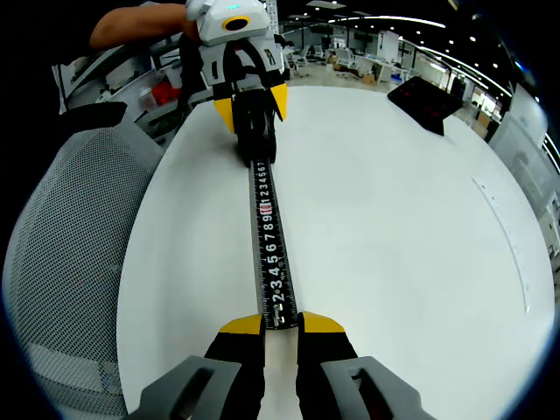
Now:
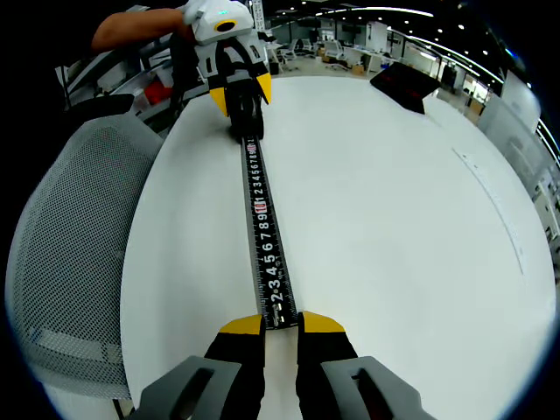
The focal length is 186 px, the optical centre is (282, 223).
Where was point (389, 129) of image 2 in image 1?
[411, 155]
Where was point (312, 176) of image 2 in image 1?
[330, 214]
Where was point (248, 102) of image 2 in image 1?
[260, 120]
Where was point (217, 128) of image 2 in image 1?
[222, 143]
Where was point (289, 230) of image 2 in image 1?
[301, 284]
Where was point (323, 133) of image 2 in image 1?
[341, 157]
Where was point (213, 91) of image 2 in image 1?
[218, 102]
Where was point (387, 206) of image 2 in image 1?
[408, 254]
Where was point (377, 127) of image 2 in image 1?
[398, 152]
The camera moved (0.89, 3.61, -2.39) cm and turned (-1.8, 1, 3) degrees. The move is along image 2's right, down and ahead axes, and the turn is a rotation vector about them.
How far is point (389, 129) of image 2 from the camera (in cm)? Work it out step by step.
Same point in image 1: (411, 155)
Lens distortion: too large to triangulate
Estimated depth ≈ 24.7 cm
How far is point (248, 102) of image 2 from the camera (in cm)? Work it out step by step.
Same point in image 1: (260, 120)
Lens distortion: too large to triangulate
Estimated depth ≈ 21.0 cm
